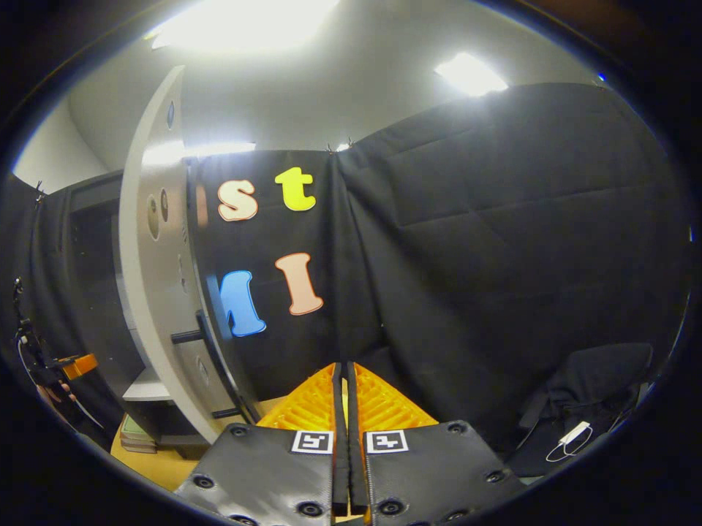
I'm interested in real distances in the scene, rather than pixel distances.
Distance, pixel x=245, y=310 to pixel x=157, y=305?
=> About 76.2 cm.
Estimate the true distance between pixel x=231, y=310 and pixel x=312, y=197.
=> About 70.4 cm.
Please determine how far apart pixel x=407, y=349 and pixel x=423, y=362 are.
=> About 9.6 cm.
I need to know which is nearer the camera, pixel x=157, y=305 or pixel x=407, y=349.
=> Pixel x=157, y=305.
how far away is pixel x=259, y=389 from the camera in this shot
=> About 78.7 cm.
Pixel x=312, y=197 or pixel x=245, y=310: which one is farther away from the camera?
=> Pixel x=312, y=197.
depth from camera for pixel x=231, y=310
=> About 79.0 cm.
